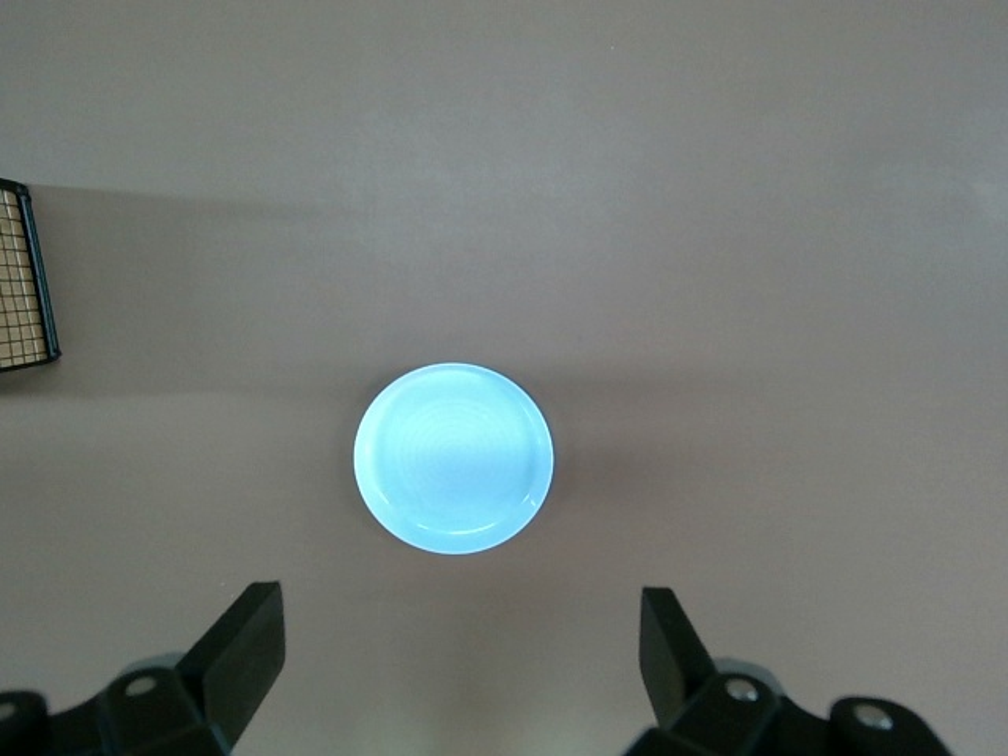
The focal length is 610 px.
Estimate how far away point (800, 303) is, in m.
0.57
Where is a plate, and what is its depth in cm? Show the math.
Position in the image: (452, 448)
Opposite edges: (355, 459), (553, 459)
Size in pixels = 553 - 355 = 198 px
Real size: about 18.7 cm
Distance from the camera = focal length * real size / size in pixels = 610 * 18.7 / 198 = 57.6 cm
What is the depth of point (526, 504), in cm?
58.3
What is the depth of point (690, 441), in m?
0.59
